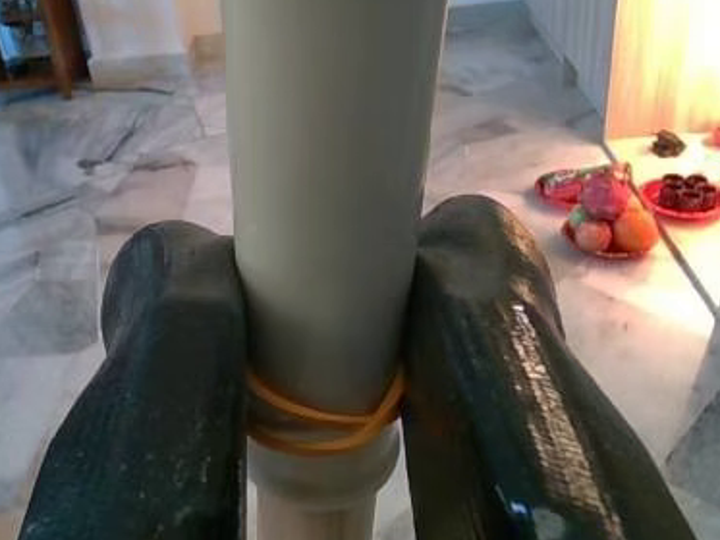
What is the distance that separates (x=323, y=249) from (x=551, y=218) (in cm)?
169.4

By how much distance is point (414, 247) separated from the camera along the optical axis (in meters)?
0.085

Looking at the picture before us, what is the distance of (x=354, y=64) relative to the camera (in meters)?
0.067

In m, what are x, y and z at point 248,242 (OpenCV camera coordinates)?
(-0.012, -0.003, 0.082)

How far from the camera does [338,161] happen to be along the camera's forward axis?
73 mm

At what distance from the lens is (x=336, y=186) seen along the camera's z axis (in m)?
0.074

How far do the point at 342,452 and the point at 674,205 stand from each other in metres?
1.705

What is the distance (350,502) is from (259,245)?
1.64 inches

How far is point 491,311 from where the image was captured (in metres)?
0.079

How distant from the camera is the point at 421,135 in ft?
0.279

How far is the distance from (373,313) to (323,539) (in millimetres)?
42

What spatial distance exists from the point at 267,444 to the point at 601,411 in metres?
0.038

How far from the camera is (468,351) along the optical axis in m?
0.075

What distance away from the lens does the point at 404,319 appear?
3.50 inches

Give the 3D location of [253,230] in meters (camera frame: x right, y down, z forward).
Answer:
(-0.011, -0.004, 0.080)

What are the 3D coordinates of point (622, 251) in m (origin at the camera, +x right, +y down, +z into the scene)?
(0.498, -0.038, 1.578)

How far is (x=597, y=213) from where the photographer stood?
1569mm

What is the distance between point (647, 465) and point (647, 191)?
176.1 centimetres

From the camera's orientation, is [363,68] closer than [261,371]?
Yes
